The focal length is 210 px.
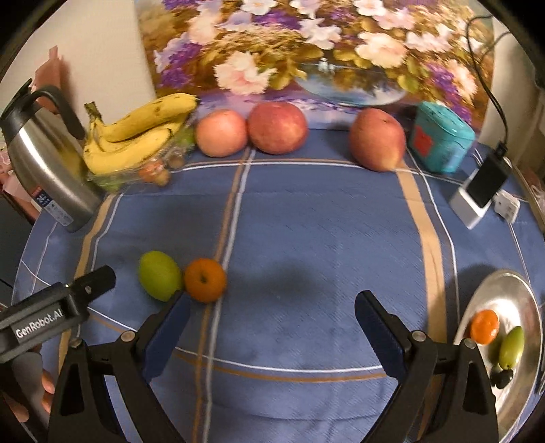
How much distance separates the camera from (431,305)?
0.145 m

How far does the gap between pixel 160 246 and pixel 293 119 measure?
216 mm

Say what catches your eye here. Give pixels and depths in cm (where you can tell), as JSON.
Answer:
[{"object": "teal box", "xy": [440, 141], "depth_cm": 18.8}, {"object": "silver plate", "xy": [521, 299]}, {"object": "flower painting", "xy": [307, 47]}, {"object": "green fruit", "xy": [159, 275], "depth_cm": 16.0}]

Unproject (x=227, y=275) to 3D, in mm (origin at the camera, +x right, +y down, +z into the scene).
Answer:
(-41, 38, 186)

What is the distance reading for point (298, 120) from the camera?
228mm

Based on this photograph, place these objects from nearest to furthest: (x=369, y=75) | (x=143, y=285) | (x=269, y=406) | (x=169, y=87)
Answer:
(x=269, y=406) < (x=143, y=285) < (x=369, y=75) < (x=169, y=87)

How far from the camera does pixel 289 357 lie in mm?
145

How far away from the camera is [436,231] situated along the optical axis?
0.178 metres

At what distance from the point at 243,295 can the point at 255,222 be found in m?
0.075

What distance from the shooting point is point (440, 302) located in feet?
0.475

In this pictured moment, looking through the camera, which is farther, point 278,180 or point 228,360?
point 278,180

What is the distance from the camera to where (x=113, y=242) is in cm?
22.0

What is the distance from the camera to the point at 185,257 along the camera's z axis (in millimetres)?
199

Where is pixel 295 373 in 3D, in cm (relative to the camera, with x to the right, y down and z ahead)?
(1.9, 11.1, 13.7)

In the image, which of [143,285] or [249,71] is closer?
[143,285]

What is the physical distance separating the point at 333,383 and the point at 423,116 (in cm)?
33.2

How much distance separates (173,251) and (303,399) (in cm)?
18.8

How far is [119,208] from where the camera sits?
25.0cm
